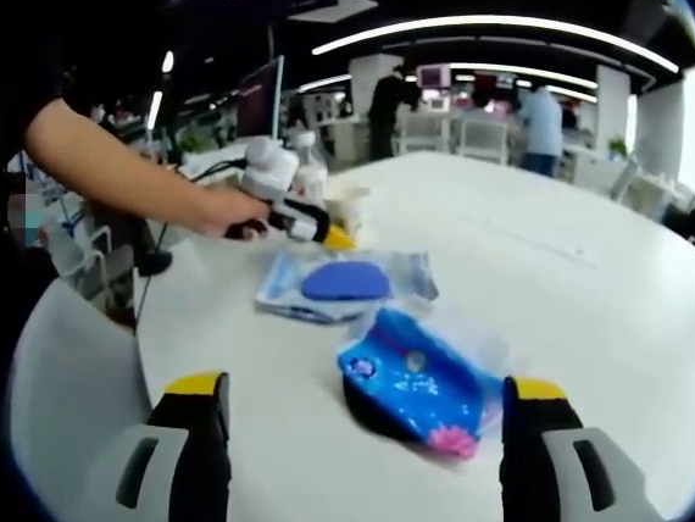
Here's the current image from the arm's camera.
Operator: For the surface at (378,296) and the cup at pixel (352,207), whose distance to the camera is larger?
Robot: The cup at pixel (352,207)
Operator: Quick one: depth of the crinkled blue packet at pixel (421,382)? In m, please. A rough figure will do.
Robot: 0.18 metres
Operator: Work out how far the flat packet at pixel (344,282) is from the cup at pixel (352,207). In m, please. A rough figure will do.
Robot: 0.12 metres
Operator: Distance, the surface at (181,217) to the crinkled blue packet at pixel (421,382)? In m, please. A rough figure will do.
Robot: 0.31 metres
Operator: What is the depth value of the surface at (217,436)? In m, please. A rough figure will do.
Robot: 0.06 metres
